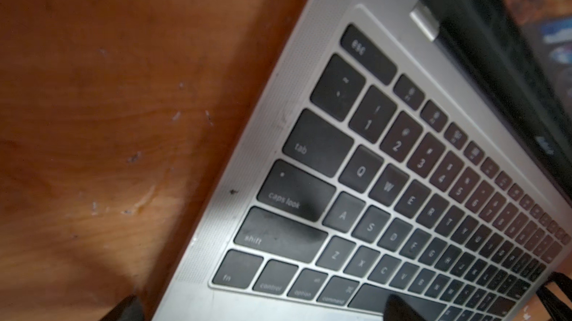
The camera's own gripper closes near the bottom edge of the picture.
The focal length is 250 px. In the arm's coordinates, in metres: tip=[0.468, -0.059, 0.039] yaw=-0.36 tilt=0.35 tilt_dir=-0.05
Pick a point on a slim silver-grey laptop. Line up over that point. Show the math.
Slim silver-grey laptop: at (388, 188)
Going straight down, the gripper lands at: (250, 284)
Gap right in the picture ~ 0.066 m
Gap up in the picture ~ 0.033 m
Picture right, in the arm's axes = (cos(yaw), sin(yaw)) = (cos(-0.36), sin(-0.36)) = (0.936, -0.352)
Picture up, in the arm's axes = (-sin(yaw), cos(yaw)) = (0.352, 0.936)
Move = gap right * picture right + gap up * picture up = 0.066 * (0.936, -0.352) + 0.033 * (0.352, 0.936) = (0.073, 0.008) m
New position = tip + move = (0.468, -0.059) + (0.073, 0.008) = (0.541, -0.051) m
Length of the move = sqrt(0.073**2 + 0.008**2) = 0.073 m
Already lined up (within 0.02 m)? 0.073 >= 0.02, so no
